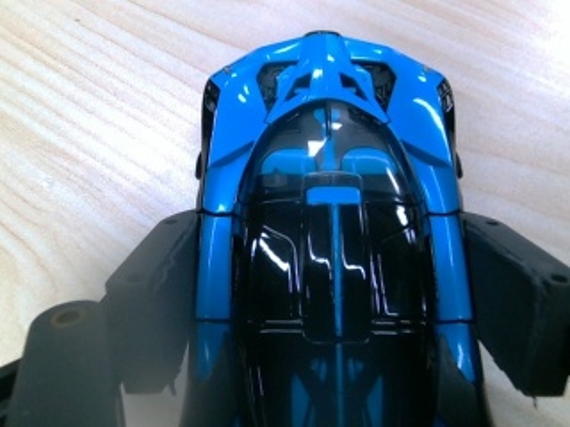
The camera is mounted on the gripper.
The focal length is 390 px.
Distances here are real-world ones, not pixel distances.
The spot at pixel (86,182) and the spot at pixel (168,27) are seven centimetres apart.
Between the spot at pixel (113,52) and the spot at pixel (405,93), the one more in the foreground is the spot at pixel (405,93).
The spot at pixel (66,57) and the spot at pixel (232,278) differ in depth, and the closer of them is the spot at pixel (232,278).
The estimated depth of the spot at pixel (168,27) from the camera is fourteen centimetres.
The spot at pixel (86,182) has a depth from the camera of thirteen centimetres.
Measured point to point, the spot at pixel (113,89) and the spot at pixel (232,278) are nine centimetres apart.
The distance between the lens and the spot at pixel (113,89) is fourteen centimetres.
